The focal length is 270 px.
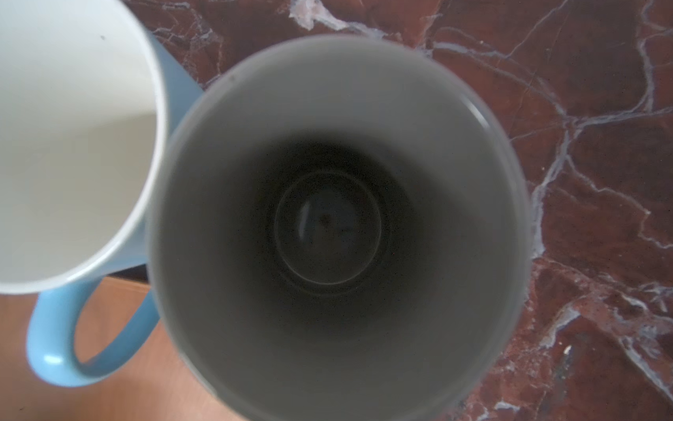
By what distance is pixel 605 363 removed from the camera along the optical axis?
0.172 metres

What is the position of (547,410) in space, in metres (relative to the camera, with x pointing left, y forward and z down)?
(-0.128, 0.170, 0.114)

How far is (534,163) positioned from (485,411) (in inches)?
5.75

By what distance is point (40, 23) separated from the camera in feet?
0.249

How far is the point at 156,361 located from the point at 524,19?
0.308 m

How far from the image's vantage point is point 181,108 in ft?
0.238

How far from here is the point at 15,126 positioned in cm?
8.6

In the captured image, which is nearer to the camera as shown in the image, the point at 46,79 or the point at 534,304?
the point at 46,79

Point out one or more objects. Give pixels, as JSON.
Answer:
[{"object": "grey mug", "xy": [335, 222]}]

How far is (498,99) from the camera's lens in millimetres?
176

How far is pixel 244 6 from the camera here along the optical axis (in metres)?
0.174

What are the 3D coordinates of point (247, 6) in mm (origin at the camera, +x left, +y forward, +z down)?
(59, 174, -125)

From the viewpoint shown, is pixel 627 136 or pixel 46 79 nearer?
pixel 46 79

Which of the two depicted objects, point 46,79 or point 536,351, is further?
point 536,351

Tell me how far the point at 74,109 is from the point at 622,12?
0.300 meters

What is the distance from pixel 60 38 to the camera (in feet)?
0.267

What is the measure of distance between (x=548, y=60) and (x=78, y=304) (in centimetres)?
26.2

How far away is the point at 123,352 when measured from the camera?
9.6 centimetres
